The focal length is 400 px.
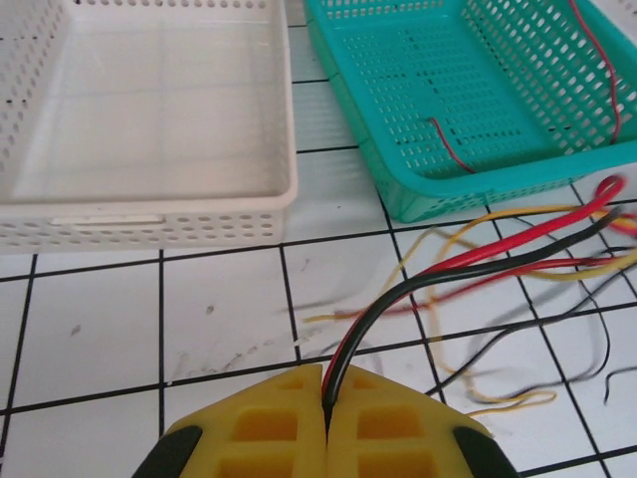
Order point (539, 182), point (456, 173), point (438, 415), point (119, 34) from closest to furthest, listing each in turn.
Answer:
point (438, 415), point (539, 182), point (456, 173), point (119, 34)

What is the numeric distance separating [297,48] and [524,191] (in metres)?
0.300

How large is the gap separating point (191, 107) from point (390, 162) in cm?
24.7

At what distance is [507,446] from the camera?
27.6 centimetres

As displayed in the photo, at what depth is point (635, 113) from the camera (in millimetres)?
334

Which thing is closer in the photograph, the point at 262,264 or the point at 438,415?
the point at 438,415

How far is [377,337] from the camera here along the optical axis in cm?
30.7

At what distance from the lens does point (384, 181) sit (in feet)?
1.077

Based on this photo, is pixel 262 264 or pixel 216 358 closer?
pixel 216 358

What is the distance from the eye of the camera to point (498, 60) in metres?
0.455

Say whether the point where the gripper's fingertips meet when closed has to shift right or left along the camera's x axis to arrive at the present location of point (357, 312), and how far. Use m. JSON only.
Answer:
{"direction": "right", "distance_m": 0.032}

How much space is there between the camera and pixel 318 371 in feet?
0.284

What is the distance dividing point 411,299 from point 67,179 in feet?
1.052

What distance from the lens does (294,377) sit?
3.27 inches

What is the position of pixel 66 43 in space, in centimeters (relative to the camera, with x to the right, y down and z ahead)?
(-27.9, -22.0, 43.4)

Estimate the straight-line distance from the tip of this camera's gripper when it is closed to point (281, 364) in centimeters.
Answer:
20.8

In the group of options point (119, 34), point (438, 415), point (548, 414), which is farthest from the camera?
point (119, 34)

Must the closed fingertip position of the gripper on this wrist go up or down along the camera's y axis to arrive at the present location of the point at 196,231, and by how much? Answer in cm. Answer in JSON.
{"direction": "up", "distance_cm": 4.2}

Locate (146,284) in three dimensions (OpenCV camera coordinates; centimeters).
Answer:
(-13.6, 3.4, 31.3)

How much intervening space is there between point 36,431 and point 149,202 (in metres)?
0.170

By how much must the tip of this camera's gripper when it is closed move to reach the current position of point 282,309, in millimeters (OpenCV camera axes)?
(-29, 20, 218)

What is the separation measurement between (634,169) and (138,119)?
515 mm

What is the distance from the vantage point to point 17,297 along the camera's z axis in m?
0.301

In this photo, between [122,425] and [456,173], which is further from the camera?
[456,173]

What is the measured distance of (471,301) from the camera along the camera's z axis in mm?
327

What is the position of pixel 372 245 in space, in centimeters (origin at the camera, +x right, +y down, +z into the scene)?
(4.9, 0.4, 34.5)

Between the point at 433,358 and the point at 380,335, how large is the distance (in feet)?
0.143
